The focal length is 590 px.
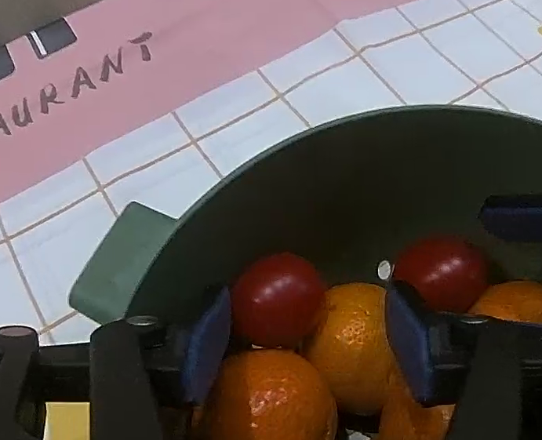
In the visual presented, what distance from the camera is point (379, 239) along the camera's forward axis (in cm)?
21.1

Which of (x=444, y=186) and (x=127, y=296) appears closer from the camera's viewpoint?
(x=127, y=296)

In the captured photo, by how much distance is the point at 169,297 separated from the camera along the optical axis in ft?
0.489

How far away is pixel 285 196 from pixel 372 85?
5.50 inches

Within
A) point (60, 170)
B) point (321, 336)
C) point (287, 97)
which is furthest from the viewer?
point (287, 97)

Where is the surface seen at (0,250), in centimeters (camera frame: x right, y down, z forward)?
(-11.9, 1.6, 23.9)

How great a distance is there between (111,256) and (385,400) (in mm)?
93

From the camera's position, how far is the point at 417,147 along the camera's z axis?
0.182 meters

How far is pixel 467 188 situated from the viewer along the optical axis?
0.197m

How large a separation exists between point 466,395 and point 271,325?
3.93 inches

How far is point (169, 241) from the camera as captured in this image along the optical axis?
0.476ft

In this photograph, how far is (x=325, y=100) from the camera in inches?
11.14

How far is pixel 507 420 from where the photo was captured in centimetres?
7.1

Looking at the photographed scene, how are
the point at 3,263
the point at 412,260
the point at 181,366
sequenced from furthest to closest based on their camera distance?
1. the point at 3,263
2. the point at 412,260
3. the point at 181,366

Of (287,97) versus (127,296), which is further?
(287,97)

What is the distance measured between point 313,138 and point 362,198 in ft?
0.123

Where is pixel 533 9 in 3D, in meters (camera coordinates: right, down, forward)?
(0.173, -0.136, 0.341)

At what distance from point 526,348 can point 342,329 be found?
0.299 feet

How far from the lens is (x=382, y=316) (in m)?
0.187

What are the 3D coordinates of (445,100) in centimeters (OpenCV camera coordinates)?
(9.0, -6.1, 29.0)

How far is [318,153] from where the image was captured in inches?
6.67

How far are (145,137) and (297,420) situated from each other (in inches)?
6.35

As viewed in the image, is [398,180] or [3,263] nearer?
[398,180]
